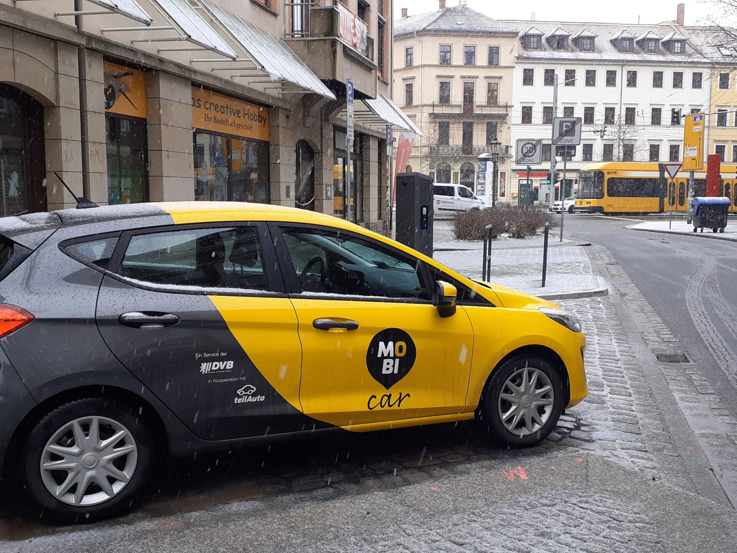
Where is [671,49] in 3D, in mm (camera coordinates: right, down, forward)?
(29292, -21904, 73275)

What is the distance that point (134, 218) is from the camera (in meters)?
4.05

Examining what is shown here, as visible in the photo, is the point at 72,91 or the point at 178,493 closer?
the point at 178,493

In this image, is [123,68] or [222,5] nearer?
[123,68]

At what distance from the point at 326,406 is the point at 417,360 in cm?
64

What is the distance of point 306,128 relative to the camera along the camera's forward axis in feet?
63.8

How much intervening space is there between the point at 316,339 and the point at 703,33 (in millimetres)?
77299

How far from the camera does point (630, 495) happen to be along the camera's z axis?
13.9 feet

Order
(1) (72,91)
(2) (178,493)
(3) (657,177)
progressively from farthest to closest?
(3) (657,177) → (1) (72,91) → (2) (178,493)

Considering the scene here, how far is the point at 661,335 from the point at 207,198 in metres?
9.09

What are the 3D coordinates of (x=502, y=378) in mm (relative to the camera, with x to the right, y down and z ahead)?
(859, 652, 4881)

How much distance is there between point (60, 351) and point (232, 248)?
41.3 inches

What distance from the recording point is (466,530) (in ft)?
12.4

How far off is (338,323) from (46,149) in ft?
24.8

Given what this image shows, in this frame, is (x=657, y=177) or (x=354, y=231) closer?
(x=354, y=231)

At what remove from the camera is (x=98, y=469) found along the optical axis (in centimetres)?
378

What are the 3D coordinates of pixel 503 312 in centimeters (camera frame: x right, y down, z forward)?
(88, 23, 494)

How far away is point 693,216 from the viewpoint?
3619 cm

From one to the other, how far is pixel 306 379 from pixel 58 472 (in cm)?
133

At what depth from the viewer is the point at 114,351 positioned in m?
3.77

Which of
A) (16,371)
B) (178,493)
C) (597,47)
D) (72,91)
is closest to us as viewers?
(16,371)

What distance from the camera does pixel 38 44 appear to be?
9.88m

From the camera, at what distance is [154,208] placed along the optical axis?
4222 mm
